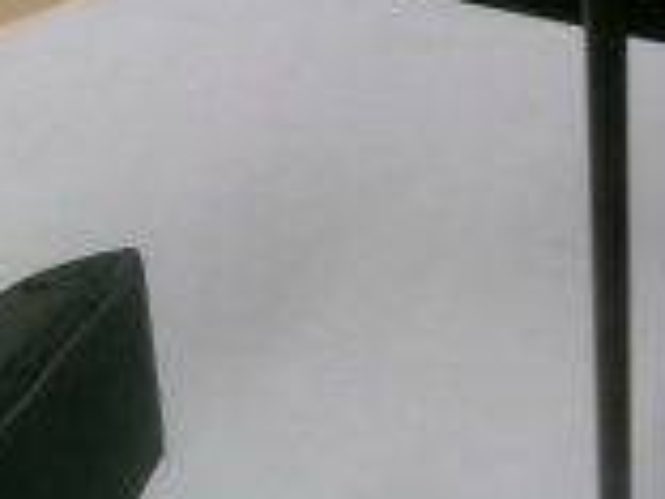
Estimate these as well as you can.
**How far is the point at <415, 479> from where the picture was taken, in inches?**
9.5 in

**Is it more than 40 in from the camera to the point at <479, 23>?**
no

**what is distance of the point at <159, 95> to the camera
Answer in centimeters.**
43.1 cm

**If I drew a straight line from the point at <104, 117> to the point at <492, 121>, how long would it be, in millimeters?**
168 mm

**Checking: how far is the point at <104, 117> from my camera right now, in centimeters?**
41.1 cm

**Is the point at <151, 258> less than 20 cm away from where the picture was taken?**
no

